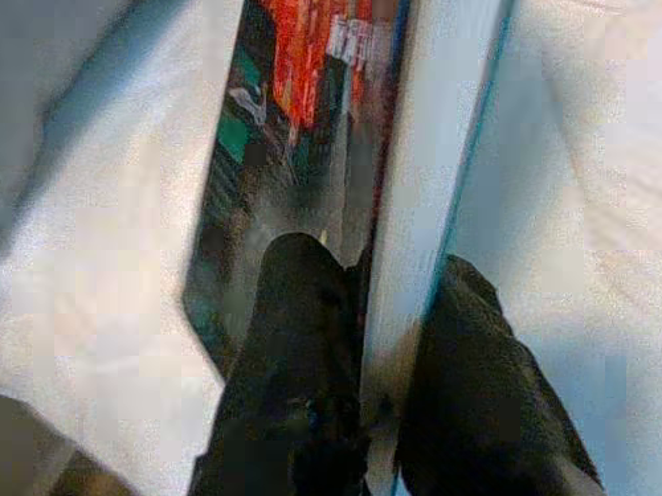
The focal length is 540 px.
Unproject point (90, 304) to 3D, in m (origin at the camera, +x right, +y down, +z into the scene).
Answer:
(-0.104, 0.025, 0.232)

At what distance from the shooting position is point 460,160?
6.2 centimetres

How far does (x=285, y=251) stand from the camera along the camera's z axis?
0.088 metres

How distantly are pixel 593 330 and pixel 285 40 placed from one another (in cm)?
12.2

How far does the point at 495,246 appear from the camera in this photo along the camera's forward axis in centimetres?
17.7

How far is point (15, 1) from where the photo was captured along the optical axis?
8.16 inches

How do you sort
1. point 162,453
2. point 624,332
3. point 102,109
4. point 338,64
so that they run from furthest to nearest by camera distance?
1. point 102,109
2. point 162,453
3. point 624,332
4. point 338,64

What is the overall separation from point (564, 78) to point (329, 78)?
113 millimetres

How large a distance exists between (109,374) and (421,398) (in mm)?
190

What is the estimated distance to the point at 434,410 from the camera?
0.211 ft

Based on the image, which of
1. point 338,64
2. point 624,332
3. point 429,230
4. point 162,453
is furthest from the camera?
point 162,453

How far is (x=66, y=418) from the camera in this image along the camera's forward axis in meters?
0.236

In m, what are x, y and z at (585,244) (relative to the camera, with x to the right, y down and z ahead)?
(0.080, -0.001, 0.169)

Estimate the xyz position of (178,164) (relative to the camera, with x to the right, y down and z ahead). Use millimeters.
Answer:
(-67, -36, 234)

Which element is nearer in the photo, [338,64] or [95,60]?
[338,64]

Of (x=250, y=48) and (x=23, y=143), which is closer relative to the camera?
(x=250, y=48)

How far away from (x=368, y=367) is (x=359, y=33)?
0.206 ft

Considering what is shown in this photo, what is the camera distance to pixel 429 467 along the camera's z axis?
66 mm

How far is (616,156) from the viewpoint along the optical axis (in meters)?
0.174

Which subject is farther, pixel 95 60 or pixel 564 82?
pixel 95 60

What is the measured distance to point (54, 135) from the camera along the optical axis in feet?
0.865

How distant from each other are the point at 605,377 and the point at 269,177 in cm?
11.3

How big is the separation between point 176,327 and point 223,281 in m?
0.040
